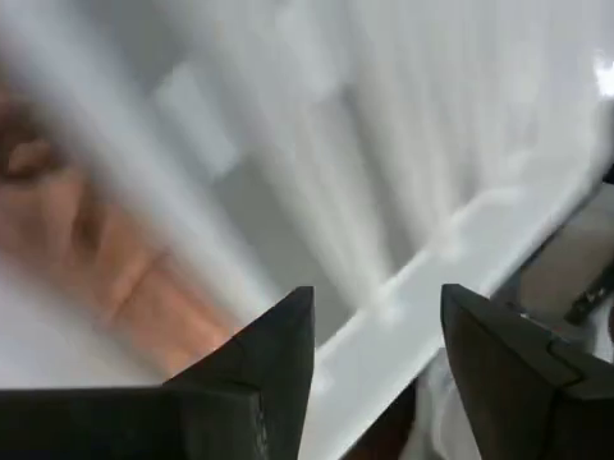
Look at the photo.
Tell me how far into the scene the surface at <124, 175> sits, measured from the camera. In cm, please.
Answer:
roughly 15.3 centimetres
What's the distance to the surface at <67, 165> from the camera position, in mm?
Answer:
roughly 143 millimetres
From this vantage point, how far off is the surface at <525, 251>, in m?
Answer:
roughly 0.244 metres
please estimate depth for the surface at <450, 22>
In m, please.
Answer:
roughly 0.213 metres
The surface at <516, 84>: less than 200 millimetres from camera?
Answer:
no
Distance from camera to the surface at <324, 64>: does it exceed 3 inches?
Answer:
yes
